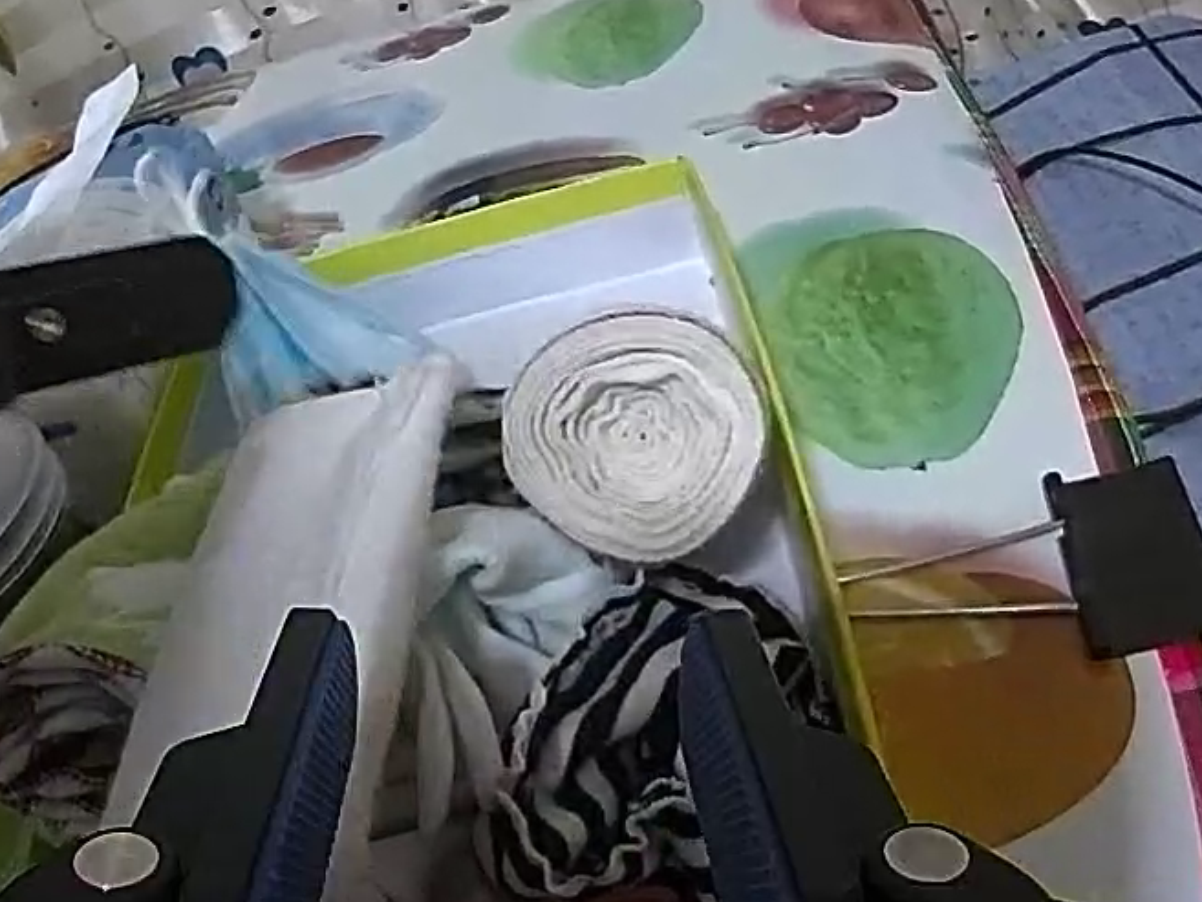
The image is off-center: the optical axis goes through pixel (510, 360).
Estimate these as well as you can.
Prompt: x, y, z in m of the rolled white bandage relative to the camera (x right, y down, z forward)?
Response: (0.023, 0.014, 0.188)

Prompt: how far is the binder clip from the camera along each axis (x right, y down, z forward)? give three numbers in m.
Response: (0.132, 0.036, 0.205)

